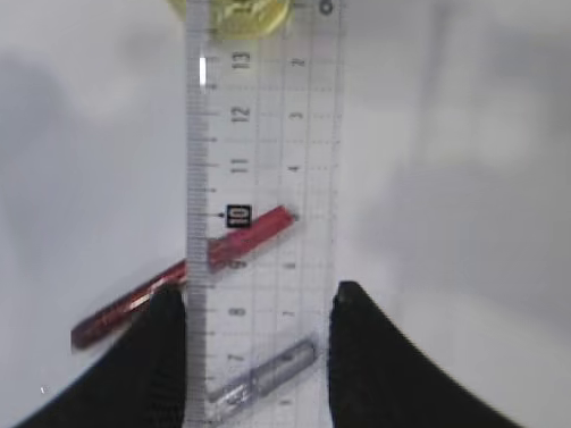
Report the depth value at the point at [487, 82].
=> 0.291 metres
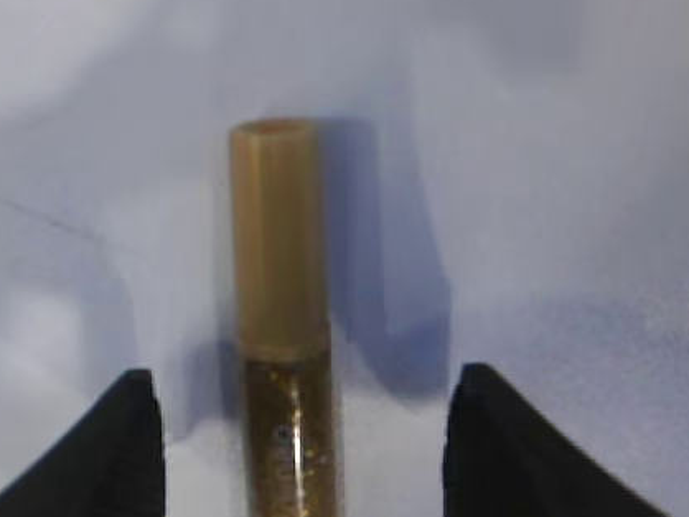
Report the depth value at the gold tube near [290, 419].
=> 0.118 metres
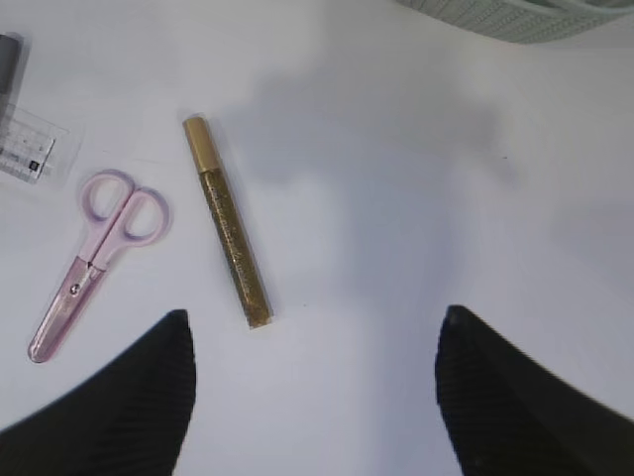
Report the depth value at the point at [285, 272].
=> 0.298 metres
